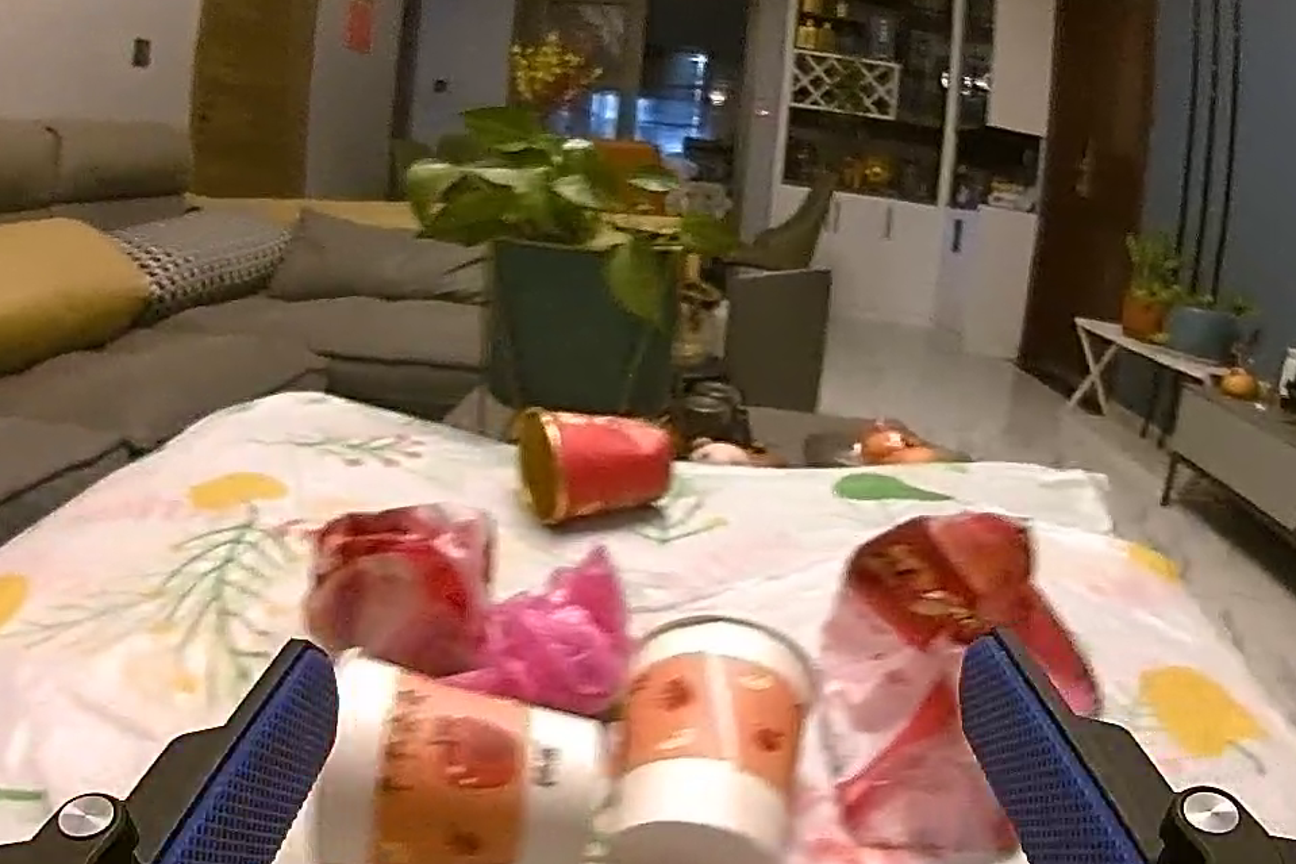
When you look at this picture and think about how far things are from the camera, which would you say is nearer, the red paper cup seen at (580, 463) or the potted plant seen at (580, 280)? The red paper cup
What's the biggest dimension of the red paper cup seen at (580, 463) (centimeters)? ~9.6 centimeters
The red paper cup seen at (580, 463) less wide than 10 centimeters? Yes
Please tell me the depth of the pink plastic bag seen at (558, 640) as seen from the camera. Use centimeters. ~29.6 centimeters
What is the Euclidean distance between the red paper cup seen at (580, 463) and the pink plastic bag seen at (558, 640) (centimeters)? ~19.5 centimeters
